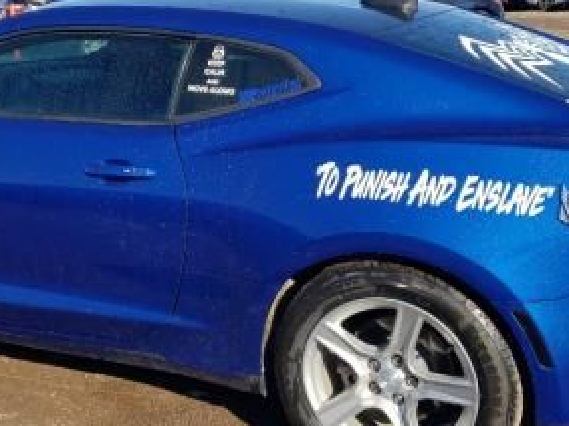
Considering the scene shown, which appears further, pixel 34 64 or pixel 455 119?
pixel 34 64

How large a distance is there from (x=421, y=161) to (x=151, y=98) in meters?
0.99

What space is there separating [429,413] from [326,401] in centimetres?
35

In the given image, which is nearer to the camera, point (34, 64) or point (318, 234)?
point (318, 234)

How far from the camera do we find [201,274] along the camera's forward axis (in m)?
3.29

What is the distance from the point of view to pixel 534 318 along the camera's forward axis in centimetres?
286

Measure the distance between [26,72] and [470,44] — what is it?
159cm

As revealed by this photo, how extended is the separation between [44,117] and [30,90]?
0.50 feet

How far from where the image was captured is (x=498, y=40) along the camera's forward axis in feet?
11.8

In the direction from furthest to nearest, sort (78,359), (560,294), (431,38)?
(78,359) → (431,38) → (560,294)

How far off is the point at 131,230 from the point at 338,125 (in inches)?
30.9

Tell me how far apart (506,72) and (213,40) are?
3.17 ft

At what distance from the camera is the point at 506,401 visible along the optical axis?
2.97 metres

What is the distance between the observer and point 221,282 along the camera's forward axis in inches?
128

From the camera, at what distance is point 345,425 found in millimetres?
3244

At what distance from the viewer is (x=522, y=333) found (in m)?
2.90

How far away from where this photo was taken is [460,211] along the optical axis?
9.58 ft

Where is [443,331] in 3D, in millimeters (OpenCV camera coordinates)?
(474, 357, 3018)

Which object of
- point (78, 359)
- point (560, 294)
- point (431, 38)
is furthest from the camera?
point (78, 359)

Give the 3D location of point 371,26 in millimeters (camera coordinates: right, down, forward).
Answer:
(292, -628, 3428)

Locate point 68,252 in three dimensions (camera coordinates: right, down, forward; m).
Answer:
(-0.76, 0.14, 3.47)

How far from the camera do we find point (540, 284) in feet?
9.31

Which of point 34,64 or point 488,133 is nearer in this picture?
point 488,133
